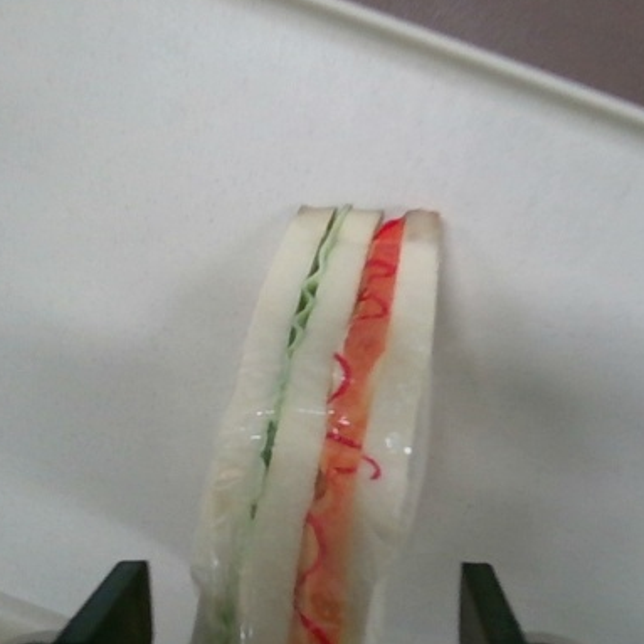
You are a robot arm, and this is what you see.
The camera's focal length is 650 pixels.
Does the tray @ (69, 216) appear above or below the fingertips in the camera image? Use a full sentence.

In the camera image, the tray @ (69, 216) is above the fingertips.

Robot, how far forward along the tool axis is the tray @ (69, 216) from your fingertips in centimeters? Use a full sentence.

Along the tool axis, the tray @ (69, 216) sits beyond the tool tip by 7.5 cm.

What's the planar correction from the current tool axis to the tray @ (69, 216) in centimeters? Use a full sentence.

For the TCP to aim directly at the tray @ (69, 216), the required in-plane correction is 8.5 cm left and 9.5 cm up.

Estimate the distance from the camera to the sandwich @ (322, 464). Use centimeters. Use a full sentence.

The range from the camera to the sandwich @ (322, 464) is 14.6 cm.

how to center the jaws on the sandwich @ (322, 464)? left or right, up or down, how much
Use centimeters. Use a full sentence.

The gripper is lined up with the sandwich @ (322, 464) once it moves 0.4 cm right and 3.4 cm up.

